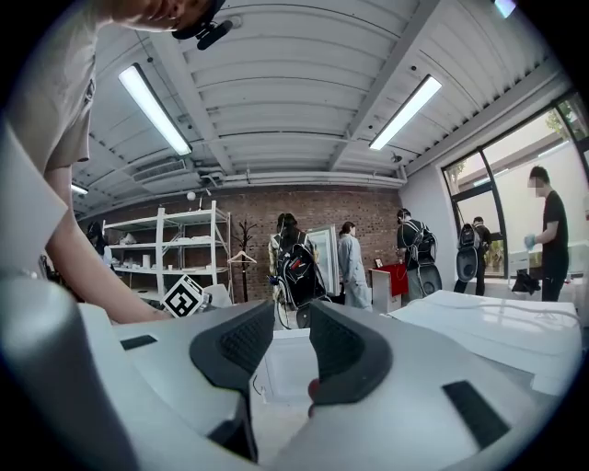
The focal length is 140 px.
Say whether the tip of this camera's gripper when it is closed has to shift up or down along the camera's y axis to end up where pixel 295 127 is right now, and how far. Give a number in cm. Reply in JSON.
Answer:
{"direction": "up", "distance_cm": 153.4}

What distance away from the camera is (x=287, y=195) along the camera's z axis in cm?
265.4

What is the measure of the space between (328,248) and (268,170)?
79.77 inches

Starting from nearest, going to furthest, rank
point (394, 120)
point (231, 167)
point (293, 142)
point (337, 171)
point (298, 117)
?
point (394, 120), point (298, 117), point (293, 142), point (231, 167), point (337, 171)

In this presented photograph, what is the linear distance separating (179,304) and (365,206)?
318.9 centimetres

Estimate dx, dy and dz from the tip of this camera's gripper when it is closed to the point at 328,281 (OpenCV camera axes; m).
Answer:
(0.384, 0.506, 1.432)

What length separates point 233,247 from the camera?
7.838ft

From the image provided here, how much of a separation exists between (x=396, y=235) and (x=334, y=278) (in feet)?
7.470

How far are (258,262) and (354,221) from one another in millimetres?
2047

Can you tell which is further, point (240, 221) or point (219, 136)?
point (240, 221)

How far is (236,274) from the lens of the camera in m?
2.303

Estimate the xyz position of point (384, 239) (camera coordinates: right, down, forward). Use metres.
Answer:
(1.916, 0.148, 2.709)

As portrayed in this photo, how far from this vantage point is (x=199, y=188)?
239.9cm

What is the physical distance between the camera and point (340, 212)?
2.704 meters

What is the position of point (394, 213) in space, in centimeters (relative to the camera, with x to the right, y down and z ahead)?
(230.8, -44.2, 283.8)

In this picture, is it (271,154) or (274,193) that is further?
(274,193)

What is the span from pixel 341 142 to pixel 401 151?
4.306ft

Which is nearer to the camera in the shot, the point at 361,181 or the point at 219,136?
the point at 219,136

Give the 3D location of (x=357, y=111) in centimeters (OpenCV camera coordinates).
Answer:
(80.2, -156.9, 137.1)

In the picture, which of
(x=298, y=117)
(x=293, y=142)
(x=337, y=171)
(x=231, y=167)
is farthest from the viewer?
(x=337, y=171)

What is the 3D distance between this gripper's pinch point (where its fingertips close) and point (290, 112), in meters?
2.046

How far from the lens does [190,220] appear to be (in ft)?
6.711

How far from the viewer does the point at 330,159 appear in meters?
2.438

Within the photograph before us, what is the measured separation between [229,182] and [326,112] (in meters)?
1.946

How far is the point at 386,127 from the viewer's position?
3.999 feet

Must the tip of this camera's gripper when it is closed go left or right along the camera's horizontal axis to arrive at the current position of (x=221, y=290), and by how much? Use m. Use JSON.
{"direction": "left", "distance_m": 0.988}

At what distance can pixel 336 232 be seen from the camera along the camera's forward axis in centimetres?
263.3
